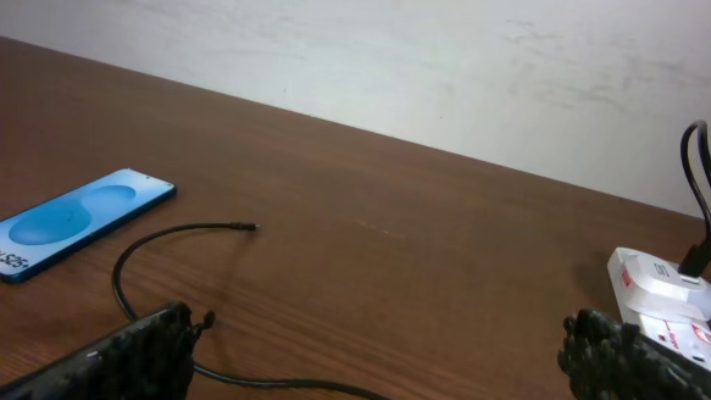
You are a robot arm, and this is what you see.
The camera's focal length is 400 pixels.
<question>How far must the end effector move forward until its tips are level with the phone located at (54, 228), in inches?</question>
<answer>8.3</answer>
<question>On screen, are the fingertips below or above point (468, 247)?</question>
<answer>below</answer>
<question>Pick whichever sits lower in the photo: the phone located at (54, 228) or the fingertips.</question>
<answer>the fingertips</answer>
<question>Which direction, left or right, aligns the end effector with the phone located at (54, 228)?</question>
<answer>left</answer>
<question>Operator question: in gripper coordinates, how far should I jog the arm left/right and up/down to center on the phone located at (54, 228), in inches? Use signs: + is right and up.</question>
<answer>[-11.1, -4.1]</answer>
